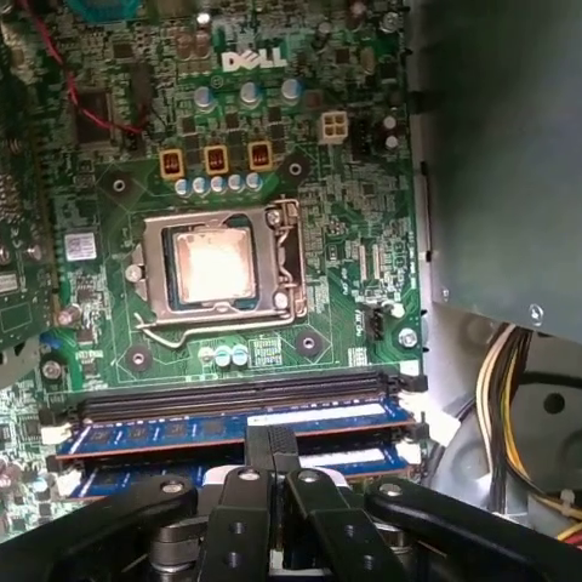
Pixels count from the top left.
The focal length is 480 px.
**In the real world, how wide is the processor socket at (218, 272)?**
0.051 m.

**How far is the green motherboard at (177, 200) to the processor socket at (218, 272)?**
0.035 m.

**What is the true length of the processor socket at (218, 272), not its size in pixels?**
0.073 m.

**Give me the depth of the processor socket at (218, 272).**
0.202 m.

